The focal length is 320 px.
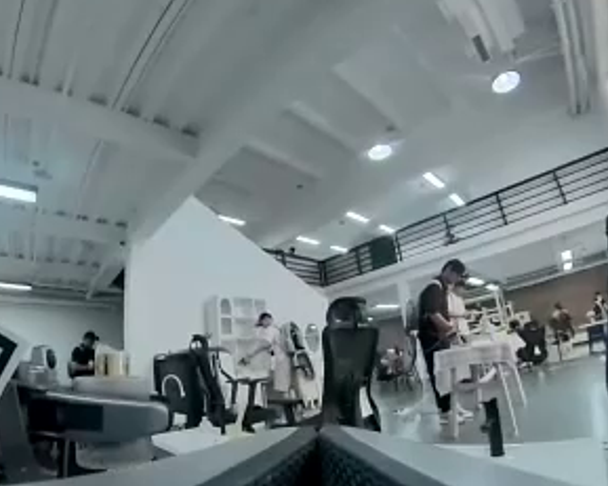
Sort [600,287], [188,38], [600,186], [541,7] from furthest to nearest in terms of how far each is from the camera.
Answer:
1. [600,287]
2. [600,186]
3. [541,7]
4. [188,38]

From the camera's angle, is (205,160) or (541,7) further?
(541,7)

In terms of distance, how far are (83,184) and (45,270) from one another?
254.0cm

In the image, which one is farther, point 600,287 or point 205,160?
point 600,287

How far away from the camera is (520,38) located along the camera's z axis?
414.1 cm

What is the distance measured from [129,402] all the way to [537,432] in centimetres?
277.2

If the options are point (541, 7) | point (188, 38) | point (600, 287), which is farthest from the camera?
point (600, 287)

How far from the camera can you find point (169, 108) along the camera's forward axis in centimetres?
212.1

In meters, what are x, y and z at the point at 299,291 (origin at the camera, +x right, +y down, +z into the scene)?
(-0.084, 0.899, 5.837)

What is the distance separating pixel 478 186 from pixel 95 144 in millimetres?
6654

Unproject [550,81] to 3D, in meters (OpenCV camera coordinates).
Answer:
(4.575, -3.163, 4.728)

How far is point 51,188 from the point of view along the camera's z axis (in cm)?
266.3

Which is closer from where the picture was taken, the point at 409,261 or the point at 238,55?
the point at 238,55

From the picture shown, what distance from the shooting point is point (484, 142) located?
5.878 meters

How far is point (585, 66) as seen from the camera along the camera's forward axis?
12.362 ft

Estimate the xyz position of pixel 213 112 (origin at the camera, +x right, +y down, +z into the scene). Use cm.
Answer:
(-66.4, -96.0, 222.6)

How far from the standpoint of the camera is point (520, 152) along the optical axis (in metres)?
5.541

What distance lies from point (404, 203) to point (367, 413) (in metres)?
6.393

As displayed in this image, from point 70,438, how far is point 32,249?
5.178 metres

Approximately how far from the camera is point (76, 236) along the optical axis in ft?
10.755

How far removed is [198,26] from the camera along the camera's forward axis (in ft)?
5.143

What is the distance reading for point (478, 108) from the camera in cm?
594.2

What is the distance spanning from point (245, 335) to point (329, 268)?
4.158 metres
